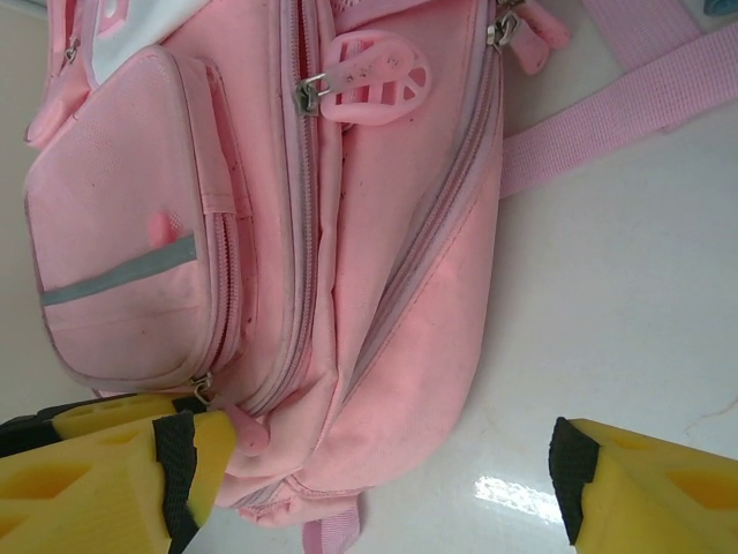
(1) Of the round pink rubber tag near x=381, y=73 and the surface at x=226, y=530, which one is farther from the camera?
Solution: The surface at x=226, y=530.
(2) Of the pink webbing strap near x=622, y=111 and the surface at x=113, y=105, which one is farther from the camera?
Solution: The surface at x=113, y=105.
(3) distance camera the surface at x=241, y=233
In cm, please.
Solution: 18.0 centimeters.
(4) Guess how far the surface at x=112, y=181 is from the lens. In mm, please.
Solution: 224 millimeters.
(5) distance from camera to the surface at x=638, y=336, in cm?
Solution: 18.2 centimeters.
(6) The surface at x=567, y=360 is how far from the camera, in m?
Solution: 0.200 meters.
